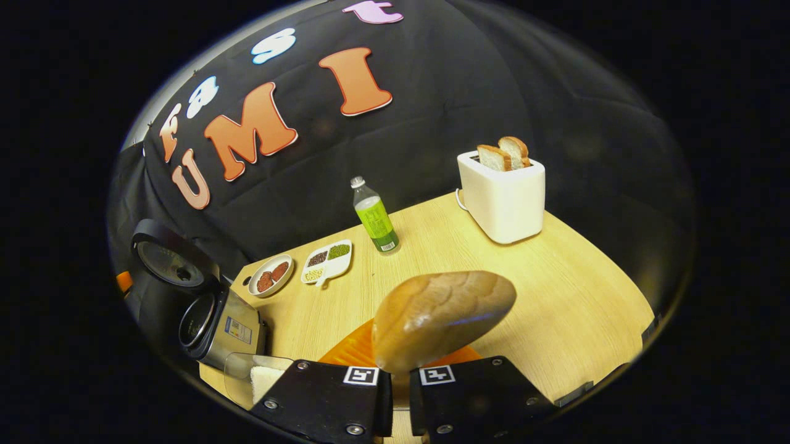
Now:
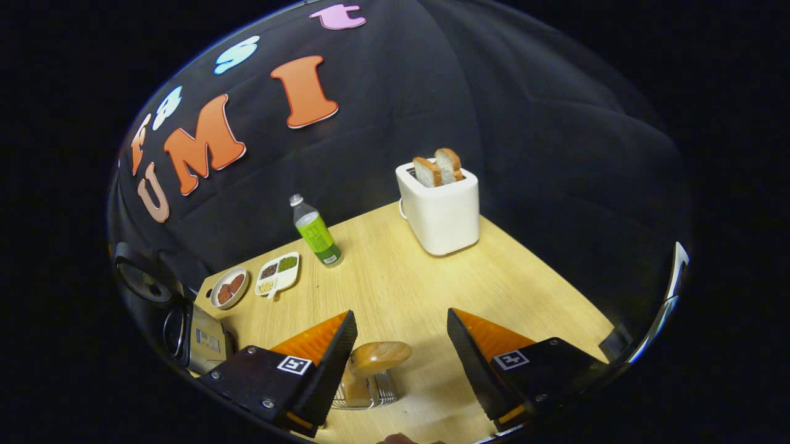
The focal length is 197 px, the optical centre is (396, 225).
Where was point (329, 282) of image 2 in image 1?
[385, 270]
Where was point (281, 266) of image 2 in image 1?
[331, 254]
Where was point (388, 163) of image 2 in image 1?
[443, 153]
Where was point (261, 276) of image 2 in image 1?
[309, 264]
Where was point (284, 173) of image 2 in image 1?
[337, 160]
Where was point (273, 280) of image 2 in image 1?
[321, 268]
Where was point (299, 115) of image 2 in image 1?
[352, 103]
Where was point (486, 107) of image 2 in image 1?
[533, 102]
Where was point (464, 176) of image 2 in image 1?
[531, 164]
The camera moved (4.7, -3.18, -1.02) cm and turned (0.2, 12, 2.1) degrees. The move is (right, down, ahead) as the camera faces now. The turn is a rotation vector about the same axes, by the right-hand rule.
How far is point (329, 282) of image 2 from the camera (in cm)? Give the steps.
In image 1: (385, 270)
Lens distortion: too large to triangulate
Estimated depth ~ 40.7 cm
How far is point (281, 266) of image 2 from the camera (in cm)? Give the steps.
In image 1: (331, 254)
Lens distortion: too large to triangulate
Estimated depth ~ 48.5 cm
